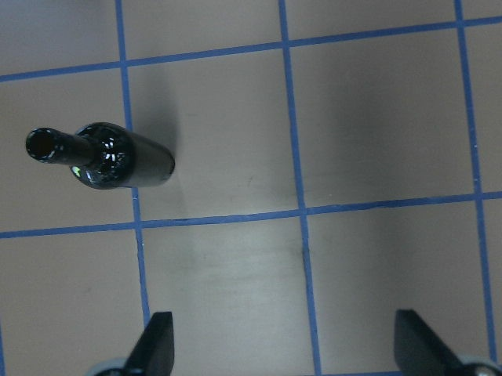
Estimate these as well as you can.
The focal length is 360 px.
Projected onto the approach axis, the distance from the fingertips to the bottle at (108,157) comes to 0.203 m.
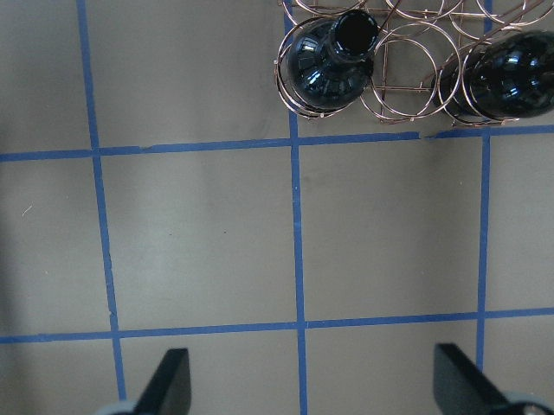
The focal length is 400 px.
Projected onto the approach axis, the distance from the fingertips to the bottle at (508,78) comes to 0.181 m.
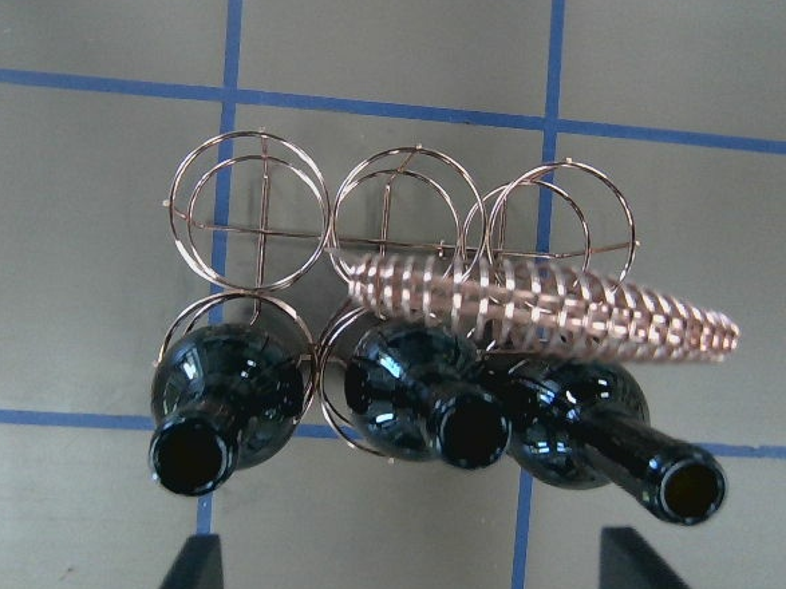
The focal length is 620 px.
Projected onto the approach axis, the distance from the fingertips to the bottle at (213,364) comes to 0.117 m.
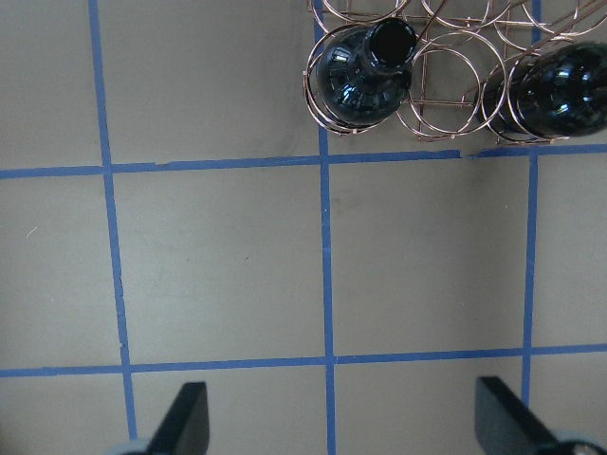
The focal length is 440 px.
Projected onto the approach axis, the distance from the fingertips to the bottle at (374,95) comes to 0.163 m.
